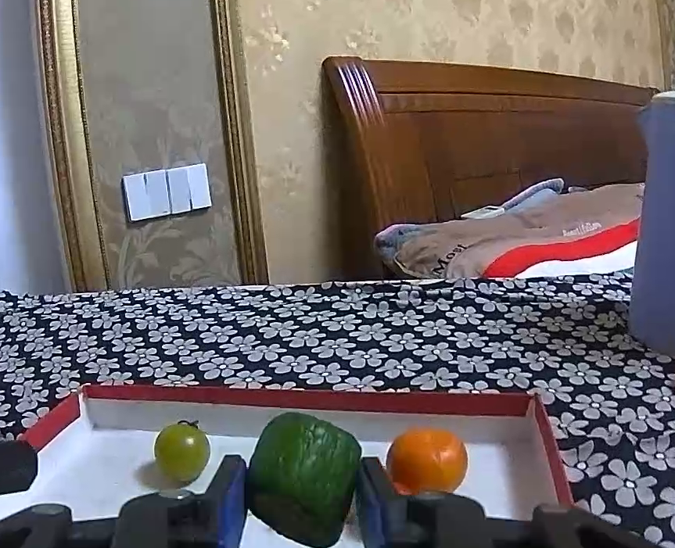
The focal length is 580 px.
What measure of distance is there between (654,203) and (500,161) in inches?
44.09

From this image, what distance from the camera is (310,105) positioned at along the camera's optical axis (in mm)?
1326

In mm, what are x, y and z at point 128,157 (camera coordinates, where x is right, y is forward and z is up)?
(-398, 1060, 231)

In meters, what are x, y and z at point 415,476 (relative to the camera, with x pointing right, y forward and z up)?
(0.042, 0.288, -0.104)

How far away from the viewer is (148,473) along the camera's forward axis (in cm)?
34.2

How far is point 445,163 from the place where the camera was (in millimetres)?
1444

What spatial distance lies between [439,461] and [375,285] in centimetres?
39.3

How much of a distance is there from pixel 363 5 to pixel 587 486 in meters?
1.341

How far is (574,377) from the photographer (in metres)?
0.437

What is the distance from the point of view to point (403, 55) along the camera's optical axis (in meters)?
1.466

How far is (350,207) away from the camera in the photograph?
1.378 metres

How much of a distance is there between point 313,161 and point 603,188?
3.122ft

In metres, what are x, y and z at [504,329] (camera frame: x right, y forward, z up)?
(0.160, 0.544, -0.051)

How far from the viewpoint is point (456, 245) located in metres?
1.158

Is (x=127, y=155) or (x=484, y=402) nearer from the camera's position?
(x=484, y=402)

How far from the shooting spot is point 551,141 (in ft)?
5.600

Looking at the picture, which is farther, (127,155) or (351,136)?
(351,136)

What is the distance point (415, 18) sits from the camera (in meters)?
1.473

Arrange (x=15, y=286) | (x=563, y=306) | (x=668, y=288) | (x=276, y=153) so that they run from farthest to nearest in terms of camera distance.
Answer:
(x=276, y=153), (x=15, y=286), (x=563, y=306), (x=668, y=288)

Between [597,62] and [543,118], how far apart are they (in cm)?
60.7

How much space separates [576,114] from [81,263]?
1597 mm

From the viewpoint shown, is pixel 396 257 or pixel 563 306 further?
pixel 396 257

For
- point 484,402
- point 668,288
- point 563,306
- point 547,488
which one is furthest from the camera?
point 563,306
